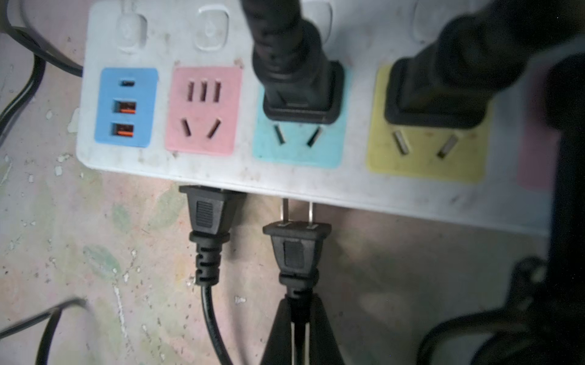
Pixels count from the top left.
The distance between the lens and the spot at 184,29 is 89 mm.
The estimated depth of the spot at 80,229 from the camera is 143 mm.
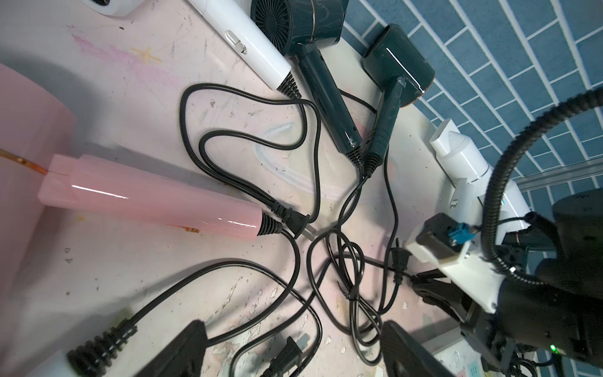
The distance between the lens and the spot at 537,154 is 557 mm.
The estimated depth of the spot at 114,188 from the camera is 128 mm.
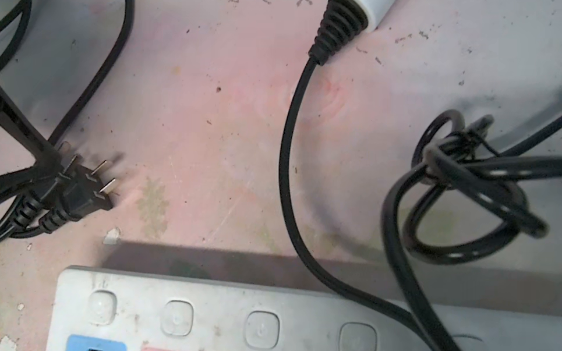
The distance between the lens and the spot at 106,271 is 191 mm.
The estimated depth of the spot at 548,341 from the camera is 157 mm.
